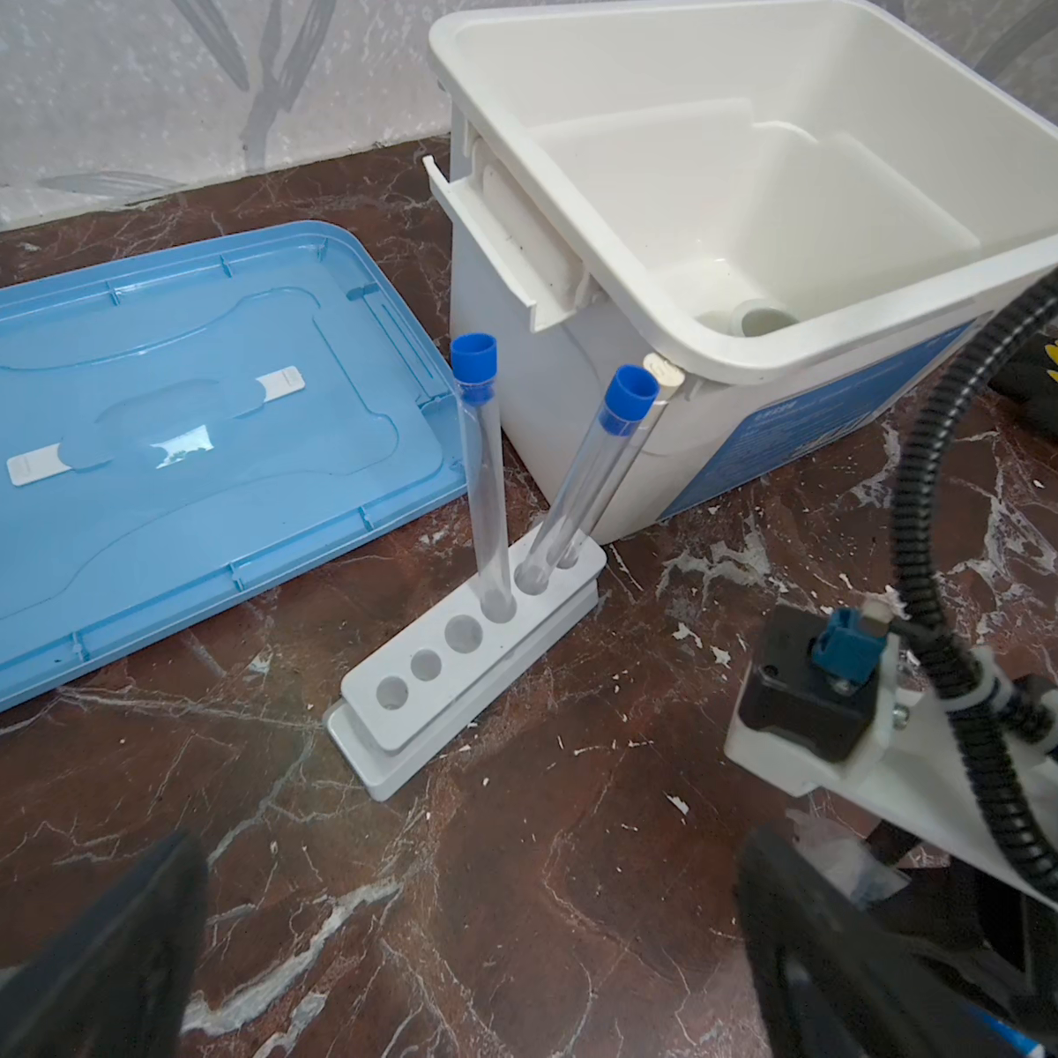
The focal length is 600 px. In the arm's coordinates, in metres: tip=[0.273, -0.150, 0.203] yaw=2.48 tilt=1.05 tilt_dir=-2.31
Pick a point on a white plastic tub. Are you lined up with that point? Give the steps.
White plastic tub: at (555, 366)
Going straight down, the gripper lands at: (409, 918)
Error right in the image ≈ 0.058 m
Error up in the image ≈ 0.214 m
Image right, in the arm's axes = (cos(yaw), sin(yaw)) = (cos(2.48), sin(2.48)) = (-0.789, 0.614)
Image up, in the arm's axes = (-sin(yaw), cos(yaw)) = (-0.614, -0.789)
Move = error right · image right + error up · image up = 0.058 · (-0.789, 0.614) + 0.214 · (-0.614, -0.789) = (-0.177, -0.133) m
Target = tip + move = (0.273, -0.150) + (-0.177, -0.133) = (0.096, -0.283) m
Length of the move = √((-0.177)² + (-0.133)²) = 0.221 m
Lined up (within 0.02 m)? 0.221 ≥ 0.02, so no
